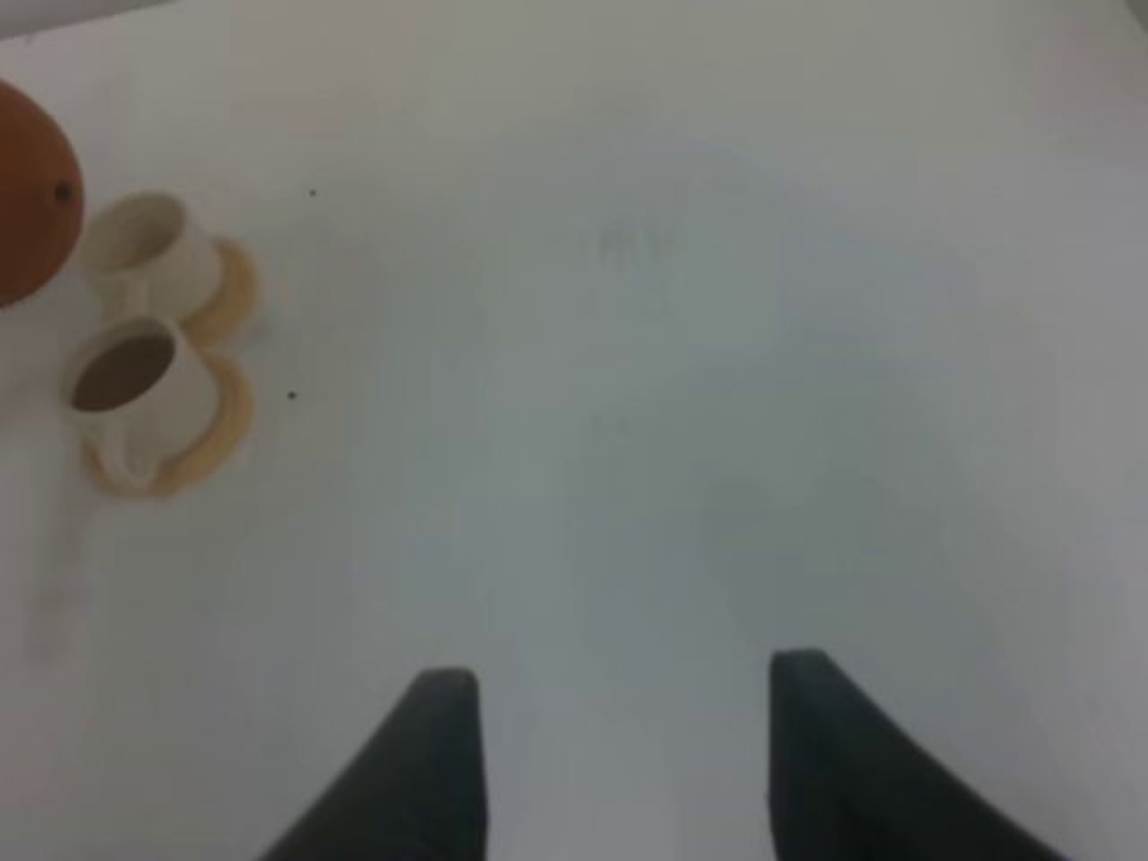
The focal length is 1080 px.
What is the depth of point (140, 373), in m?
0.476
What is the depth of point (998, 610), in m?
0.386
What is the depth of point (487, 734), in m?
0.390
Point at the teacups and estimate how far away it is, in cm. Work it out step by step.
Position in the image: (135, 384)
Endpoints: (93, 337), (182, 452)
Size in pixels = √((182 − 93)² + (452 − 337)²) = 145 px
True size ≈ 6.4 cm
Depth = focal length × true size / size in pixels = 1080 × 6.4 / 145 = 47.7 cm
